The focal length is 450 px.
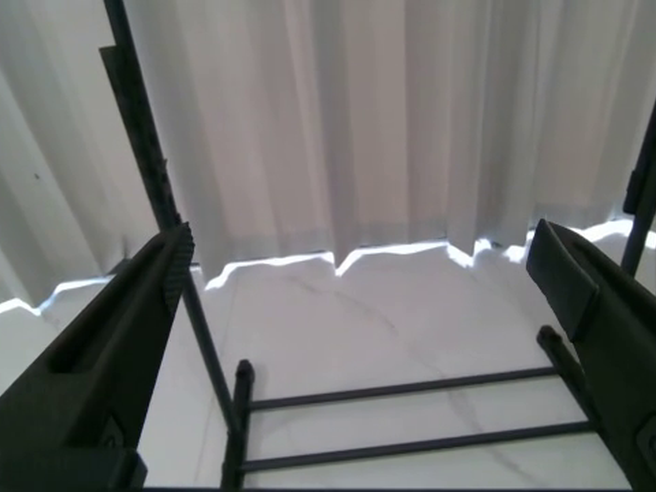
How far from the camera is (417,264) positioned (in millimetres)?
1357

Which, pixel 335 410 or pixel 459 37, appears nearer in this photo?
pixel 335 410

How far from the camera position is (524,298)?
1.188 meters

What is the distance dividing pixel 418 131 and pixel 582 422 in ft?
2.576

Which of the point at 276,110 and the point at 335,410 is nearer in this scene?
the point at 335,410

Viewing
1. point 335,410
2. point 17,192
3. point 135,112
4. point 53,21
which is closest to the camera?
point 135,112

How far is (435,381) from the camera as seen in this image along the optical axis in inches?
38.62

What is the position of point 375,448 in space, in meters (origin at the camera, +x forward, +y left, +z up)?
(0.855, -0.092, -0.392)

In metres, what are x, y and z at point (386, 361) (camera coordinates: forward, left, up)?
(1.051, -0.138, -0.273)

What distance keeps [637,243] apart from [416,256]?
719 mm

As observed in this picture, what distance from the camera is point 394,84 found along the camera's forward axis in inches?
45.30

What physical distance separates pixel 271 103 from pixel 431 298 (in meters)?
0.676

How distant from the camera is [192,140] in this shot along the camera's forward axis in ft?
3.960

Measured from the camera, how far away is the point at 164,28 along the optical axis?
3.508ft

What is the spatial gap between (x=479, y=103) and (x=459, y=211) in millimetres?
310

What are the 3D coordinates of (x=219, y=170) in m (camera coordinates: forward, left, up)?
(1.255, 0.304, 0.214)

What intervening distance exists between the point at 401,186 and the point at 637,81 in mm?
673

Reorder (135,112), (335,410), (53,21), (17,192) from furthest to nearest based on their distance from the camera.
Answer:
1. (17,192)
2. (53,21)
3. (335,410)
4. (135,112)

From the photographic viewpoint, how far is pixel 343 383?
100.6 centimetres

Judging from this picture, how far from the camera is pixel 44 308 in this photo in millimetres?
1335

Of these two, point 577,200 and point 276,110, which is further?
point 577,200

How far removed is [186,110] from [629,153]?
4.082 feet

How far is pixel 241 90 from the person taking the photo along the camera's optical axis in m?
1.149
